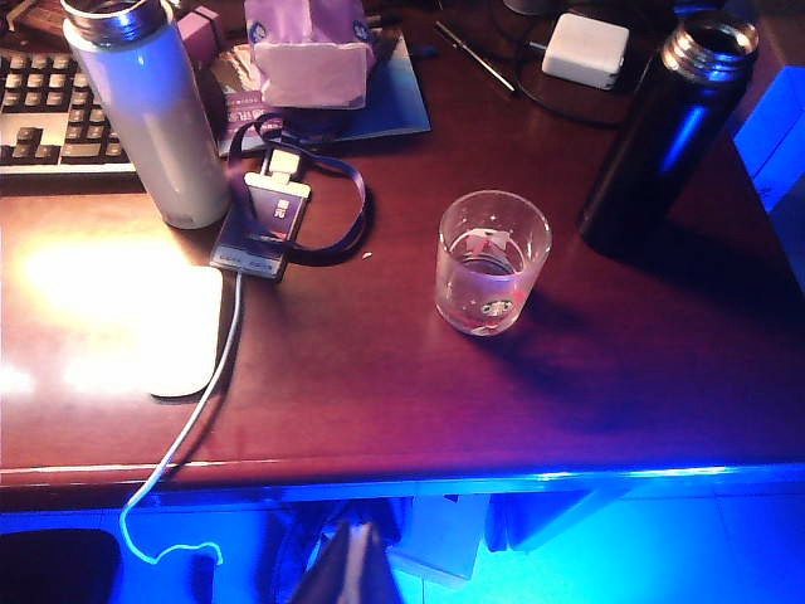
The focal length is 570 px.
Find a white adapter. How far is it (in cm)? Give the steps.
Pixel: (585, 52)
Endpoints: (548, 41), (622, 61)
Span in pixels = √((622 − 548)² + (61 − 41)²) = 77 px
Real span ≈ 8.0 cm
Distance = focal length × real span / span in pixels = 570 × 8.0 / 77 = 59.2 cm
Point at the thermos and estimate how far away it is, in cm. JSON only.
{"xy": [660, 132], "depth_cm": 39.3}
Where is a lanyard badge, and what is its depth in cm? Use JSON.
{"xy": [266, 220], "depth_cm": 50.6}
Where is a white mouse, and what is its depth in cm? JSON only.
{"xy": [183, 332], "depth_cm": 44.8}
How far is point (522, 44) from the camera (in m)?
0.634
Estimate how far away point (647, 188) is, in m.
0.432
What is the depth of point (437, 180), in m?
0.542
